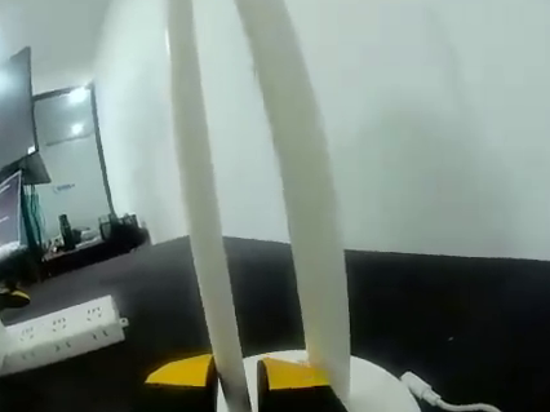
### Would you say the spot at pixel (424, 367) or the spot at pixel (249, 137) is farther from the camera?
the spot at pixel (249, 137)

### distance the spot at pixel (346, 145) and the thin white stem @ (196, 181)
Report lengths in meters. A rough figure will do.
0.35 metres

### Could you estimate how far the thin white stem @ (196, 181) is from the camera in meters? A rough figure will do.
0.08 metres

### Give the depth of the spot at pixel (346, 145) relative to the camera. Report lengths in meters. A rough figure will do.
0.40 metres

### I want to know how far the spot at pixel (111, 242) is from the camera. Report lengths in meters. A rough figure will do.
1.28 metres

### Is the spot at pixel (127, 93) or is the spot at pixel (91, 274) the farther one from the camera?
the spot at pixel (127, 93)

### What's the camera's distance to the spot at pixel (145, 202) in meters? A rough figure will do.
1.35 metres

